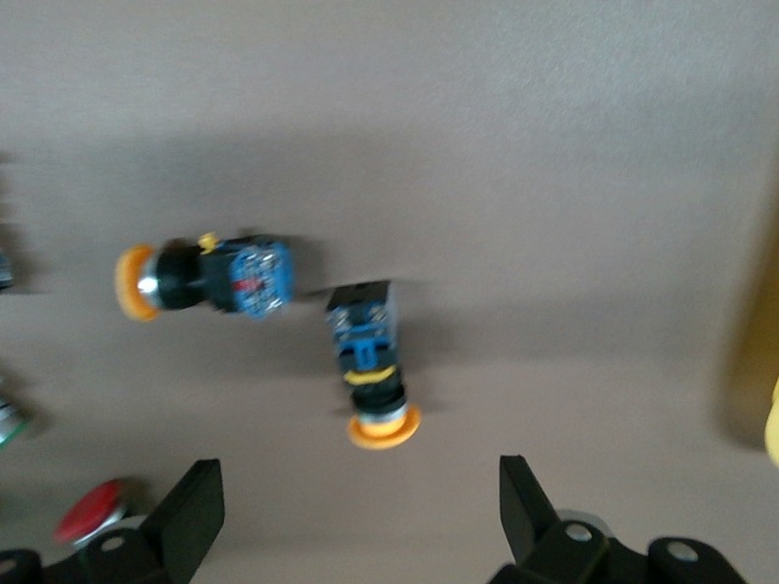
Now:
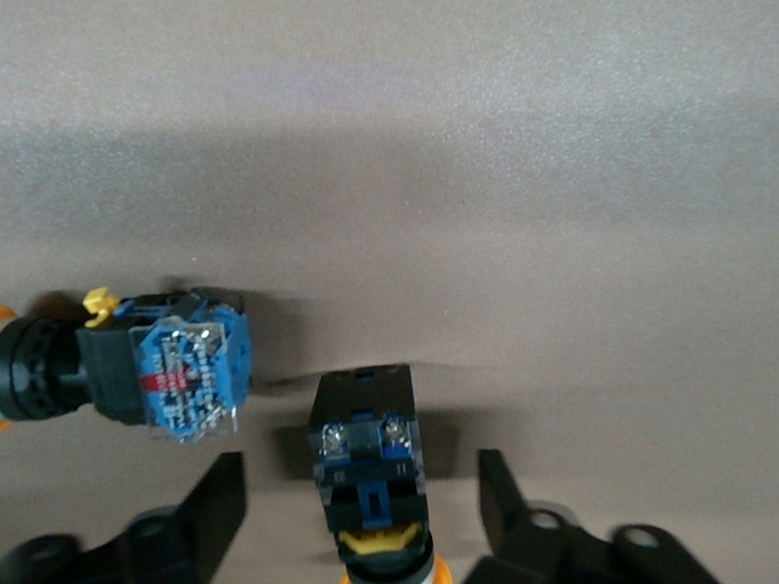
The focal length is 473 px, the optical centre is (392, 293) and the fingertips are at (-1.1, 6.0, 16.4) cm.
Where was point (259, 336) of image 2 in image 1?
[297, 264]
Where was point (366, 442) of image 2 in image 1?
[359, 317]
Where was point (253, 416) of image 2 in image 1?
[295, 313]
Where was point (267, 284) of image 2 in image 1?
[302, 231]
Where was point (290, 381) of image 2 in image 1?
[316, 293]
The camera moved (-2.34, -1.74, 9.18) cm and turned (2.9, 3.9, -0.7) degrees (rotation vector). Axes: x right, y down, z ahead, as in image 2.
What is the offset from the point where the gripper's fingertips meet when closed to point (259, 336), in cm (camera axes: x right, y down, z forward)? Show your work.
Same point in image 1: (297, 264)
Lens distortion: small
Corrected for the turn = (297, 264) rotated by (-2.9, -3.9, 0.7) degrees = (263, 286)
Parallax in y = 286 − 336 = -50 px
Pixels from centre = 286 − 293 = -7 px
Depth = (focal length × move down − pixels from centre × move ahead) / parallax = (473 × (-1.74) − (-7) × 9.18) / (-50) = (-823.02 − (-64.26)) / (-50) = -758.76 / (-50) = 15.2 cm
Right of the camera = (x − centre x) × depth / focal length = (259 − 392) × 15.2 / 473 = -4.3 cm
Down from the camera = (y − centre y) × depth / focal length = (336 − 293) × 15.2 / 473 = 1.4 cm
Offset = (right, down, depth) − fingertips = (-4.3, 1.4, 15.2) − (-1.1, 6.0, 16.4) = (-3.2, -4.6, -1.2) cm
If I closed now, would that point be between the fingertips? no
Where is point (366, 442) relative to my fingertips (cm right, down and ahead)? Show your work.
Same point in image 1: (359, 317)
Lens distortion: small
Corrected for the turn = (359, 317) rotated by (-2.9, -3.9, 0.7) degrees = (326, 341)
Parallax in y = 341 − 442 = -101 px
Pixels from centre = 341 − 293 = 48 px
Depth = (focal length × move down − pixels from centre × move ahead) / parallax = (473 × (-1.74) − 48 × 9.18) / (-101) = (-823.02 − 440.64) / (-101) = -1263.66 / (-101) = 12.5 cm
Right of the camera = (x − centre x) × depth / focal length = (366 − 392) × 12.5 / 473 = -0.7 cm
Down from the camera = (y − centre y) × depth / focal length = (442 − 293) × 12.5 / 473 = 3.9 cm
Offset = (right, down, depth) − fingertips = (-0.7, 3.9, 12.5) − (-1.1, 6.0, 16.4) = (0.4, -2.1, -3.9) cm
If I closed now, would that point be between the fingertips? no
